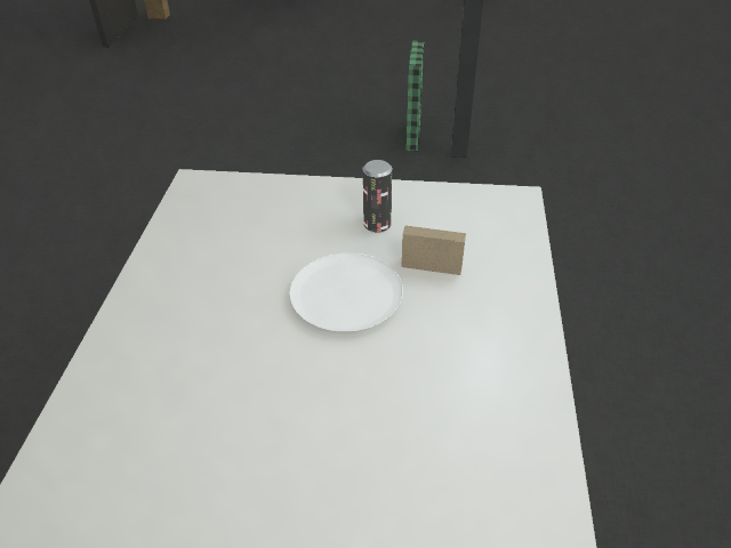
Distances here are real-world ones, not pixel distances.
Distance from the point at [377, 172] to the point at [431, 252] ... 17 centimeters
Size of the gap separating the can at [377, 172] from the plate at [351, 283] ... 8 centimeters
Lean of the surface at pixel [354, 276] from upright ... 90°
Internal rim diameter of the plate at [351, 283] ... 19 centimeters
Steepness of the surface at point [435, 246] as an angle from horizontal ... 90°
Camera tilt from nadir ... 48°
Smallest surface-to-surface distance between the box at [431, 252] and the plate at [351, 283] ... 2 centimeters
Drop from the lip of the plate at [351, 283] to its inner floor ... 1 centimeter
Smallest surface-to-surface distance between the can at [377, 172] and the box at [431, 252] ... 8 centimeters
